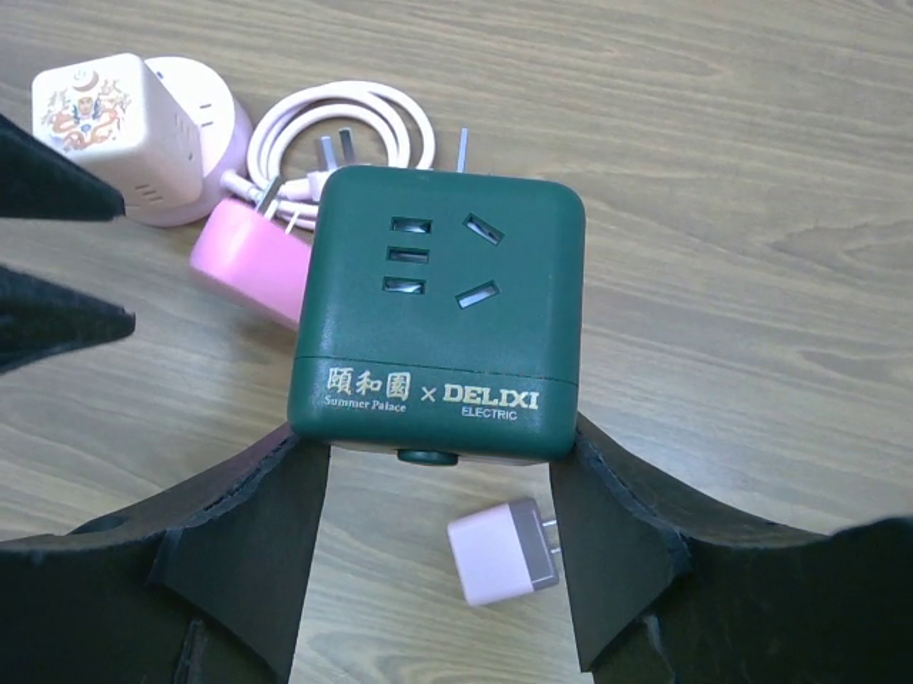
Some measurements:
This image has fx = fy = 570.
1. What gripper opening do I need for the dark green cube plug at <438, 352>?
0.056 m
